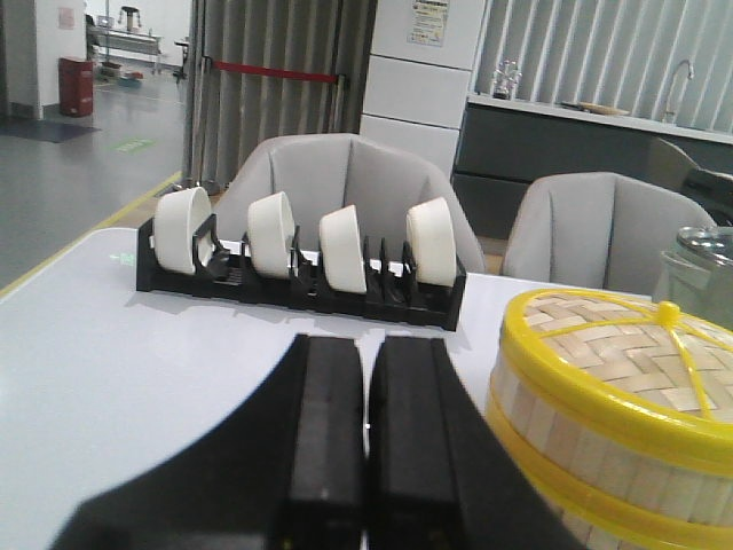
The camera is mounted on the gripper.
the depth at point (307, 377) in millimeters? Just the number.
97
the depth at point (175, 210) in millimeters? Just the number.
683
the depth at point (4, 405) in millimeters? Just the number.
465
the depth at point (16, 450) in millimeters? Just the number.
419
